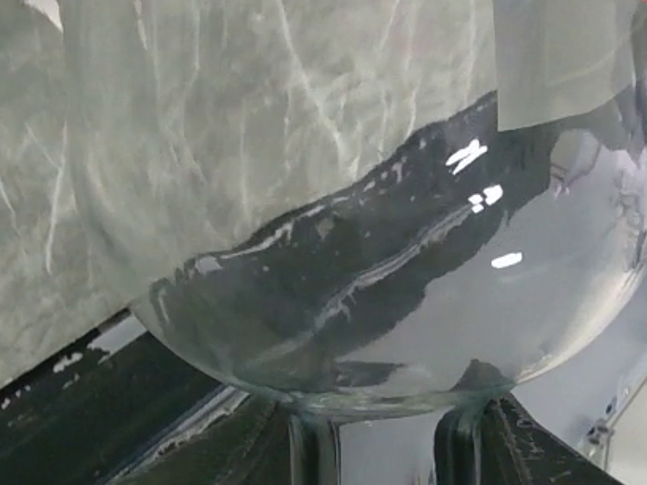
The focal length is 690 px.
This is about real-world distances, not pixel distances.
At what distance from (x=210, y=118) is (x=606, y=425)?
843 millimetres

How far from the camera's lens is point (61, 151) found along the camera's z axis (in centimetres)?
24.8

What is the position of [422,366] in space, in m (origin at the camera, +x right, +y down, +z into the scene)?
(0.015, 0.018, 0.100)

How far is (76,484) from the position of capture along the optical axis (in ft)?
0.95

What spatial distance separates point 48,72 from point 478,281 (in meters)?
0.19

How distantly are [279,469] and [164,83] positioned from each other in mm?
58

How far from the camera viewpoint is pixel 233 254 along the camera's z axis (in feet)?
0.33

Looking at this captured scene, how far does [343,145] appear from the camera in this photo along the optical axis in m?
0.10

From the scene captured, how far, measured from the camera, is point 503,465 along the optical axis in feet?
0.28

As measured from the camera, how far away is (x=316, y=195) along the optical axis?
0.318ft

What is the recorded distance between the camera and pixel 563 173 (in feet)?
0.32

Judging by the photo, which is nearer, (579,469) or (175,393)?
(579,469)

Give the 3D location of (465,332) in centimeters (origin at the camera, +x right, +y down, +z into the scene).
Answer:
(2.1, 1.3, 9.9)

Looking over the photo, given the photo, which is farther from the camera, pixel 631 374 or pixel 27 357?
pixel 631 374

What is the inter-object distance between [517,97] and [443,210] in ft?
0.06

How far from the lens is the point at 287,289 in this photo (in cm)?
10.0

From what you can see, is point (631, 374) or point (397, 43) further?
point (631, 374)
